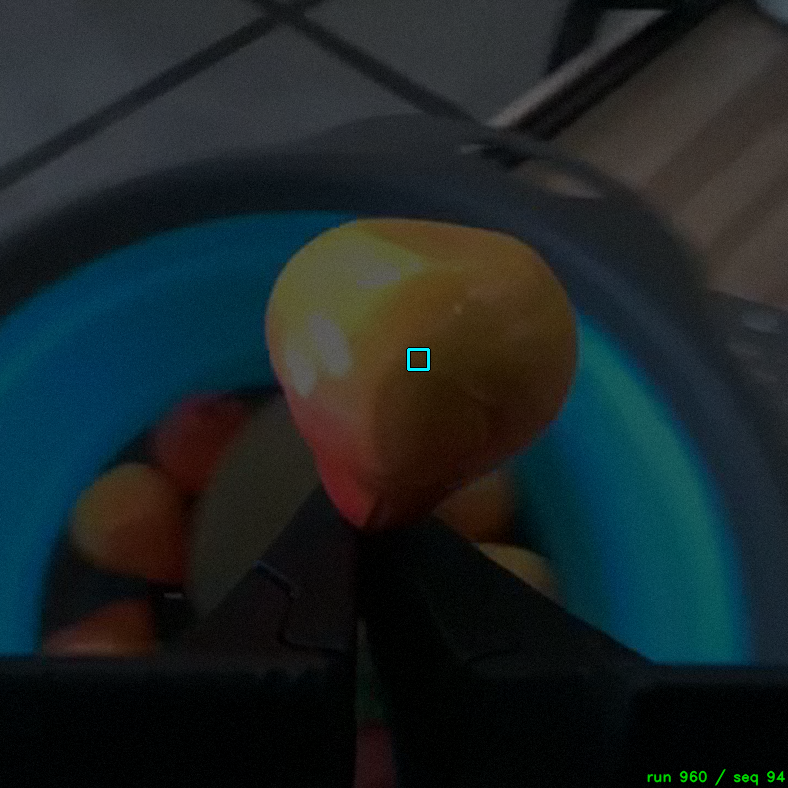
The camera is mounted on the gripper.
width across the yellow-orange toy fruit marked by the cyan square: 3.4 cm
